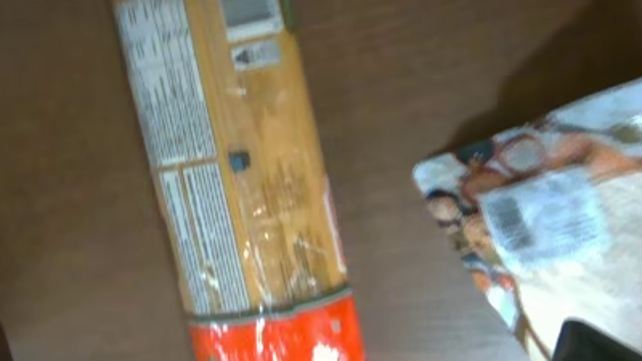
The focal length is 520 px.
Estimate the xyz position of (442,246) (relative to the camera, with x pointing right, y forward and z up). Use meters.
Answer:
(0.064, 0.283, -0.035)

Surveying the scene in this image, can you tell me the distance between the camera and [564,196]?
0.246 metres

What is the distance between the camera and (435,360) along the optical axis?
0.293 m

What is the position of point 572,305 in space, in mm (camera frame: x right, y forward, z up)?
(122, 264, -61)

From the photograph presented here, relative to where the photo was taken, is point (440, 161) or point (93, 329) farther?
point (93, 329)

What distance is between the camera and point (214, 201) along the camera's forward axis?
25.2 cm

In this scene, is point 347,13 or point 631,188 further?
point 347,13

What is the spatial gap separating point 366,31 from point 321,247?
0.113m

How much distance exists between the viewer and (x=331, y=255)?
10.41 inches

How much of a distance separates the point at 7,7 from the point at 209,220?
6.45 inches

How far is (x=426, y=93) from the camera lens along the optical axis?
27.1 centimetres

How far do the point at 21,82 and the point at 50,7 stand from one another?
0.045 metres

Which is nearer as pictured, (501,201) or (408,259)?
(501,201)

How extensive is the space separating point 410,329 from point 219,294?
0.107 meters

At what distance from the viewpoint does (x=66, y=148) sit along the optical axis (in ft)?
0.917

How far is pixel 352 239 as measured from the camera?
284 millimetres

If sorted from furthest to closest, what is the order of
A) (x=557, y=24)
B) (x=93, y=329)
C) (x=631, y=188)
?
(x=93, y=329) → (x=557, y=24) → (x=631, y=188)

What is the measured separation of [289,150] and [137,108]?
79 millimetres

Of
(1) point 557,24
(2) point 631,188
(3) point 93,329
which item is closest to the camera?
(2) point 631,188

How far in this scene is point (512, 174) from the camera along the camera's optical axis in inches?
10.08

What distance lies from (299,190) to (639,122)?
154 millimetres

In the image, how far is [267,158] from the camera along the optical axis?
0.825 feet

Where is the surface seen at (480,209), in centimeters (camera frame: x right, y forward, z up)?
(7.9, 26.4, -1.4)
